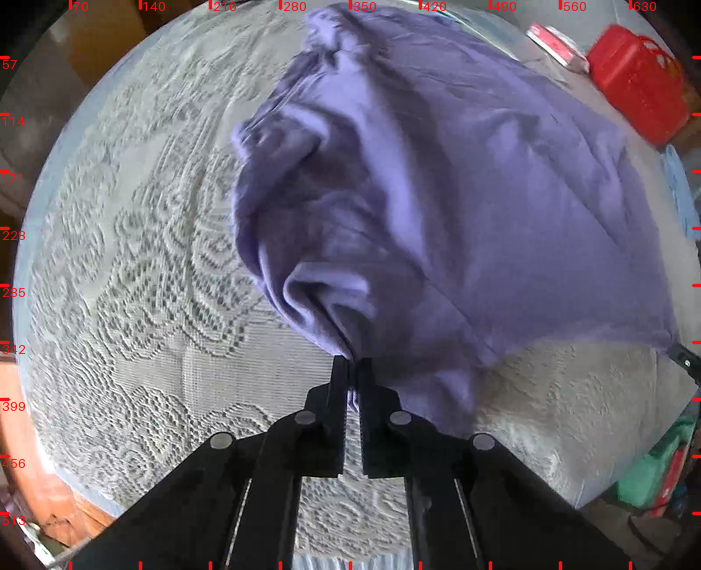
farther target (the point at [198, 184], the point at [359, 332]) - the point at [198, 184]
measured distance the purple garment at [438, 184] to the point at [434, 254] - 46mm
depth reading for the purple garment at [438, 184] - 148mm
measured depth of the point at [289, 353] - 135mm
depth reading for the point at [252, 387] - 131mm
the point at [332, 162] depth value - 149mm
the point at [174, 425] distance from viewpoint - 122mm
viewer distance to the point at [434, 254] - 139mm
